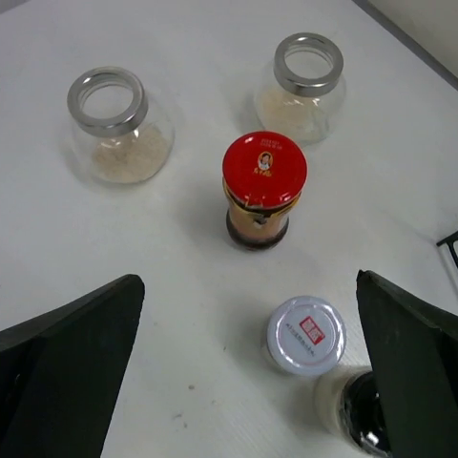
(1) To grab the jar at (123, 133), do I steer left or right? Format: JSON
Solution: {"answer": "left"}
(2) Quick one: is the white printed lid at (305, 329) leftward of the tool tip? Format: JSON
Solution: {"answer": false}
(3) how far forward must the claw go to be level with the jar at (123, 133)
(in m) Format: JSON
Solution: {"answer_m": 0.208}
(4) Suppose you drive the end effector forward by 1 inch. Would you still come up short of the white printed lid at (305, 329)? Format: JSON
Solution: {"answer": true}
